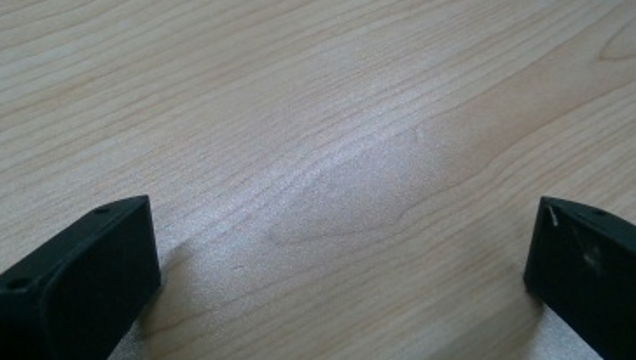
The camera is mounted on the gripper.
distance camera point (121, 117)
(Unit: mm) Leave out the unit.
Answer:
124
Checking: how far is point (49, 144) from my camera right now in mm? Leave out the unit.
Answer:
117
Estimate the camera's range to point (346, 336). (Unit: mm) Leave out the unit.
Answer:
106
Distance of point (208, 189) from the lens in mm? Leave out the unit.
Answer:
118
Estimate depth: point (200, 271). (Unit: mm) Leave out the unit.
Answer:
107
